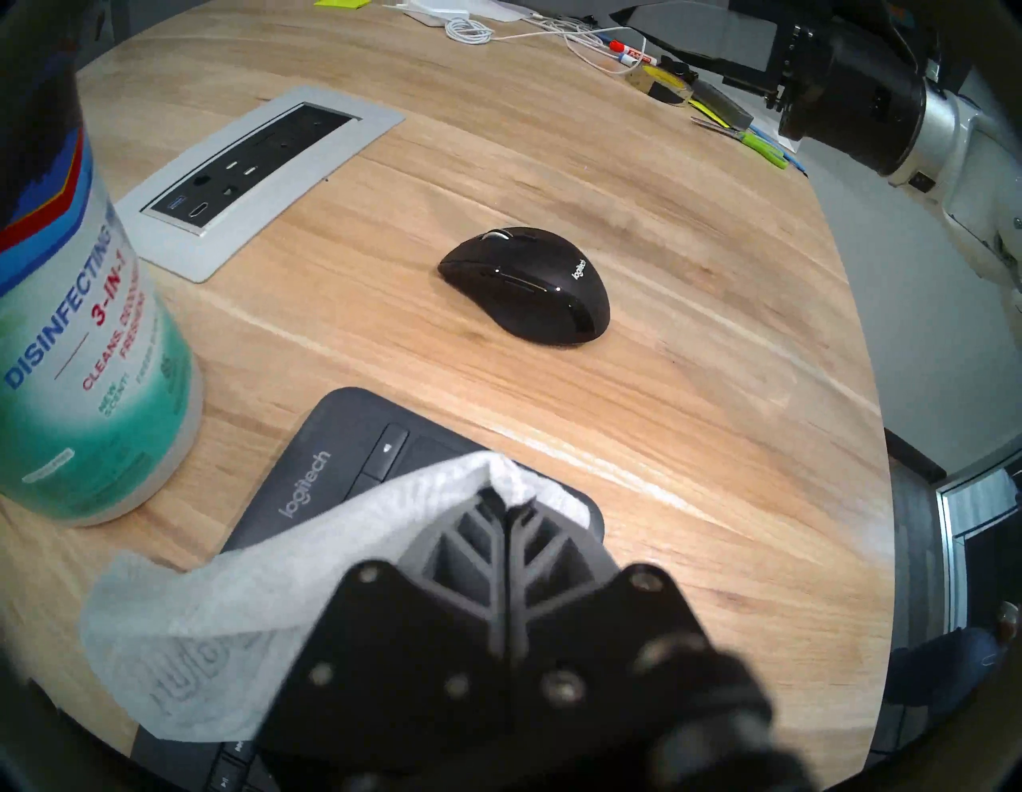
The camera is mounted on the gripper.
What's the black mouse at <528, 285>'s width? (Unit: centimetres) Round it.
6 cm
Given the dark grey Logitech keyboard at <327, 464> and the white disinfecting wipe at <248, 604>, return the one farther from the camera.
The dark grey Logitech keyboard
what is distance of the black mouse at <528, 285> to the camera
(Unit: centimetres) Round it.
21 cm
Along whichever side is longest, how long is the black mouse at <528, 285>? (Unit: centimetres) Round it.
9 cm
